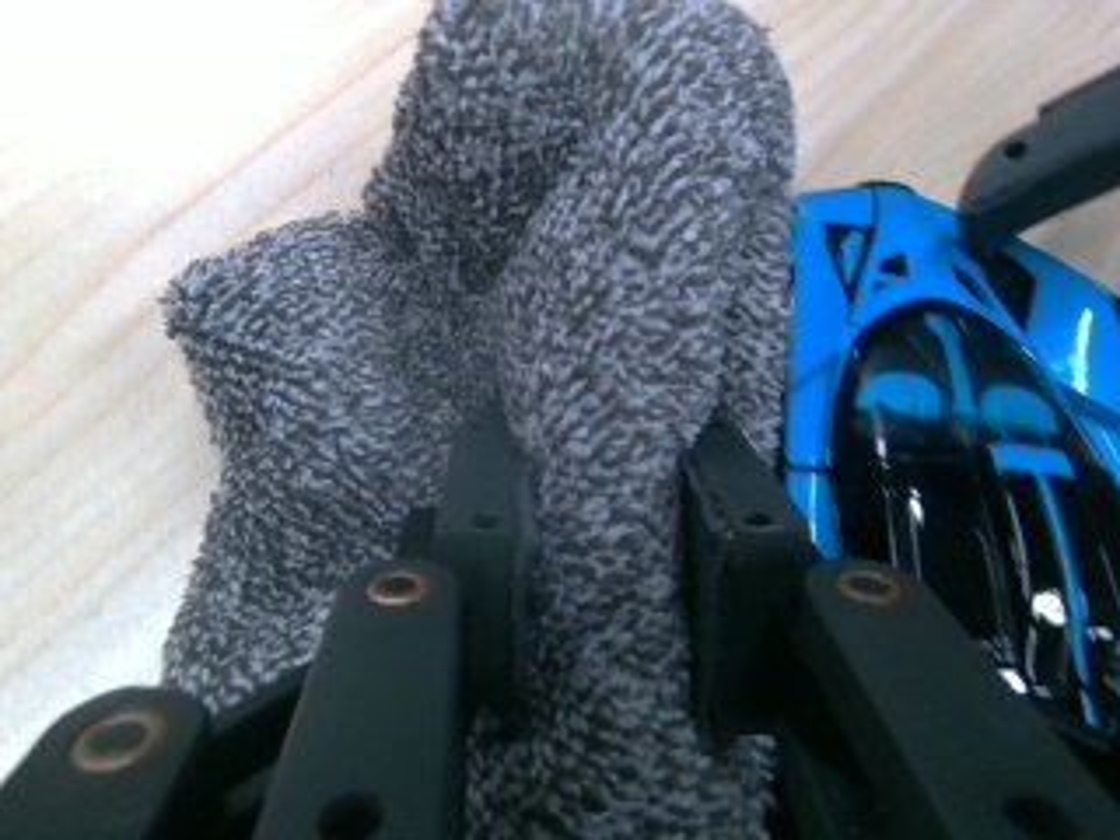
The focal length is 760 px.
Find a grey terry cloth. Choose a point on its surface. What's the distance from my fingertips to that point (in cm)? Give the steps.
Where the fingertips would meet: at (587, 463), depth ≈ 11.2 cm
Grey terry cloth: at (530, 316), depth ≈ 8.6 cm
Forward = object depth − fingertip depth = 8.6 − 11.2 = -2.6 cm
Right of the fingertips ≈ -0.9 cm
Down from the fingertips ≈ -1.8 cm
Total distance = √(forward² + right² + down²) = √((-2.6)² + (-0.9)² + (-1.8)²) = 3.3 cm
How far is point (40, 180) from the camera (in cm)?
13.6
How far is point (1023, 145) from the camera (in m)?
0.122
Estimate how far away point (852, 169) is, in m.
0.162
